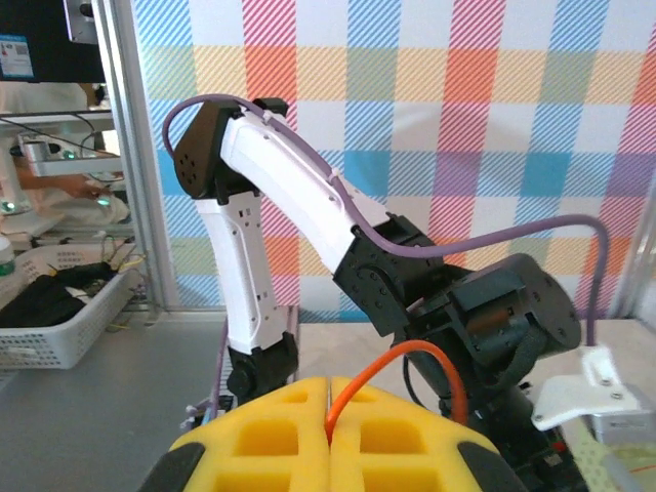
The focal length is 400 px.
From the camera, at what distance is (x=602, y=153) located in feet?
2.500

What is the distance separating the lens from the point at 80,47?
2.555 feet

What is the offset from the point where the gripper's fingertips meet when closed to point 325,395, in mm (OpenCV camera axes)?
(-1, -6, -13)

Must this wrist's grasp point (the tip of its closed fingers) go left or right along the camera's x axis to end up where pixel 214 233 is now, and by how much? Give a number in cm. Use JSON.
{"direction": "left", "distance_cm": 12.8}

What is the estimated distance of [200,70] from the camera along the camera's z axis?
686 mm

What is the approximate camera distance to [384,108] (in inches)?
28.30

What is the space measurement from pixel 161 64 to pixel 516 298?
26.57 inches

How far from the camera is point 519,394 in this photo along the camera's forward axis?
30.6 cm

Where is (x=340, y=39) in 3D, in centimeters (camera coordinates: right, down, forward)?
(3.0, -35.0, 67.4)

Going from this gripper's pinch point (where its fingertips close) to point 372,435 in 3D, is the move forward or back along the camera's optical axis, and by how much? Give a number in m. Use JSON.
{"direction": "back", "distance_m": 0.022}

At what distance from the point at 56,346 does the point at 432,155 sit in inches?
28.41

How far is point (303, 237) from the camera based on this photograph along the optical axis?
2.669ft

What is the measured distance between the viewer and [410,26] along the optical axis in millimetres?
668

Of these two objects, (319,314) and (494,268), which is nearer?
(494,268)

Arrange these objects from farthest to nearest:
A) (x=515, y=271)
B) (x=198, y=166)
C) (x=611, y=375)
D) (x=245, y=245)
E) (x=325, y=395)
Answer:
(x=245, y=245), (x=198, y=166), (x=611, y=375), (x=515, y=271), (x=325, y=395)

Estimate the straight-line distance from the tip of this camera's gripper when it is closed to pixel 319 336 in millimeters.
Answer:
698

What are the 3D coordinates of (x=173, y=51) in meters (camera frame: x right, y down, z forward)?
(-0.252, -0.330, 0.673)

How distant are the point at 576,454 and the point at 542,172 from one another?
499 millimetres

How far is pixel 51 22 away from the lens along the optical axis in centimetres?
73.5

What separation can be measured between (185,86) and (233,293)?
41.6cm

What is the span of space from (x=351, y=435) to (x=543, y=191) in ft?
2.795

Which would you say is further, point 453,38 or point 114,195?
point 114,195

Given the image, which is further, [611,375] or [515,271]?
[611,375]

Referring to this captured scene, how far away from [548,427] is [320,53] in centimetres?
62.7

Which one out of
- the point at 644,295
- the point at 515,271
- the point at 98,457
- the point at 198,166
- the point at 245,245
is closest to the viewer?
the point at 515,271

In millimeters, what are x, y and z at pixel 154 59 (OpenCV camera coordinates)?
(-286, -318, 677)

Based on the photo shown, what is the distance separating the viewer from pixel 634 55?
69.5 cm
